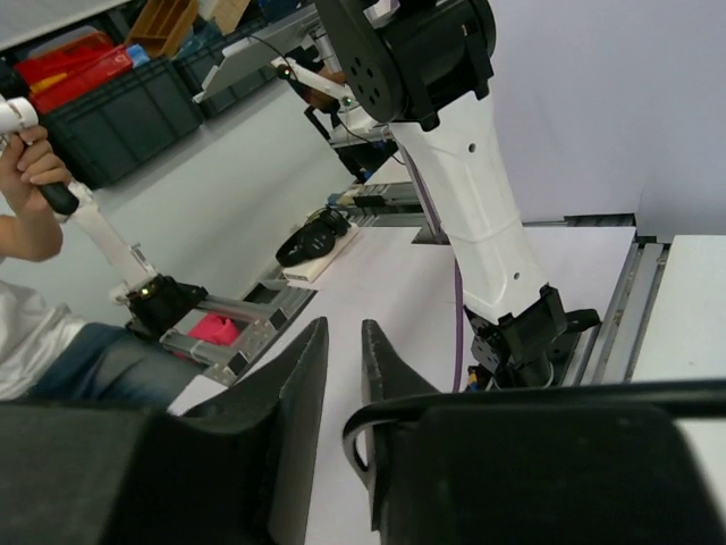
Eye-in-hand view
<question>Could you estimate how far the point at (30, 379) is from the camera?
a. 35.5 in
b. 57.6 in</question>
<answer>a</answer>
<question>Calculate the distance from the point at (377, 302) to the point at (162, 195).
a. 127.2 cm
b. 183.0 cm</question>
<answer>b</answer>
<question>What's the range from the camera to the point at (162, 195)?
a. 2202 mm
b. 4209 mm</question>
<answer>a</answer>
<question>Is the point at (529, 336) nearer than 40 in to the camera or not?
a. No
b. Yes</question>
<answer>b</answer>
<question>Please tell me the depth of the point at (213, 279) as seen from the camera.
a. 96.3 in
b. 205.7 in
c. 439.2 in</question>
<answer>a</answer>
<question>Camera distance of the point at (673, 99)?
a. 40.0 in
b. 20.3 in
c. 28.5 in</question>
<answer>b</answer>
